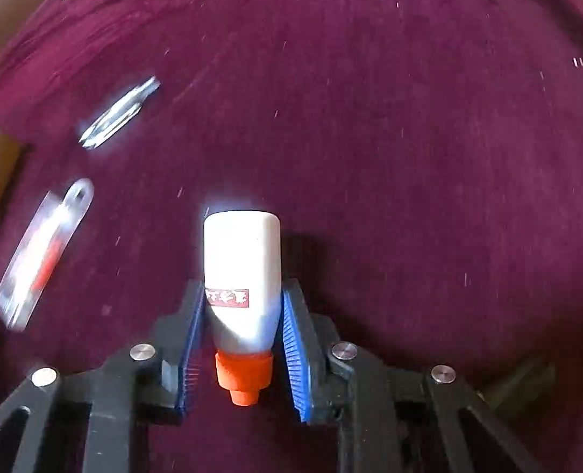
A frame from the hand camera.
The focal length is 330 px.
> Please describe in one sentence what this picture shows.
A gripper with dark and blue fingers is positioned around a white bottle with an orange tip on a dark purple surface, with a few other small objects nearby.
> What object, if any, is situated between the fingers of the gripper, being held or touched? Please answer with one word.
Bottle
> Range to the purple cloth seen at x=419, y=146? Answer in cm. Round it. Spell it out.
Fourteen centimetres
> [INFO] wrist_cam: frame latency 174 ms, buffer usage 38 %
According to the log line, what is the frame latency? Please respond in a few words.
174 ms
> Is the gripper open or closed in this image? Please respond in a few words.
Partly open
